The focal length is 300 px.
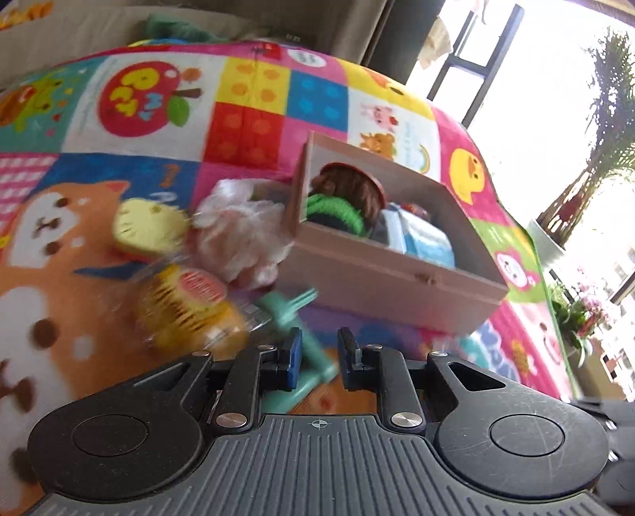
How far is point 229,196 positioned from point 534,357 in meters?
0.37

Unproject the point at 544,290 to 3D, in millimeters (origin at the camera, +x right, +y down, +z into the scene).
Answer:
(407, 51, 419)

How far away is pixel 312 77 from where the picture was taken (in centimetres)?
39.8

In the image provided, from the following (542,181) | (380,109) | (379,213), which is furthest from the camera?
(542,181)

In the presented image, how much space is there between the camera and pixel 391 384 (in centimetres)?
7.5

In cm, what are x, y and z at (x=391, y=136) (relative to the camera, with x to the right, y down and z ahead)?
(12.0, -20.6, 44.4)

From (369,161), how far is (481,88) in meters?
2.61

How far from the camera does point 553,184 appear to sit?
62.36 inches

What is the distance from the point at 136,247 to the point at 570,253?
6.350ft

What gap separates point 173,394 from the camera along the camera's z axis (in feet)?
0.21

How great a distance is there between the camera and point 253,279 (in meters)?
0.19

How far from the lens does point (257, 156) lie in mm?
356

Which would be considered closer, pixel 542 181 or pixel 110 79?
pixel 110 79

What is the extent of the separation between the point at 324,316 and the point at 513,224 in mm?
541

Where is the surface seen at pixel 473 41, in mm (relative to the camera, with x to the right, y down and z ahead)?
(1548, -2205, 2028)

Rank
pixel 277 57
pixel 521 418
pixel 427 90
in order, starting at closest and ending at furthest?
pixel 521 418 → pixel 277 57 → pixel 427 90

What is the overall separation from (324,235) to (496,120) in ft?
8.80

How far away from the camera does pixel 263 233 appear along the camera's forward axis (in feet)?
0.60

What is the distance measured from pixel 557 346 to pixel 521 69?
2.57 m

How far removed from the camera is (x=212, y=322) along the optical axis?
0.14 metres

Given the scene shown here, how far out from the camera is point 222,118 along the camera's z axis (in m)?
0.33

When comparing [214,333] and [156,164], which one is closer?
[214,333]

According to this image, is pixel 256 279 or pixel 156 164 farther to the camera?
pixel 156 164
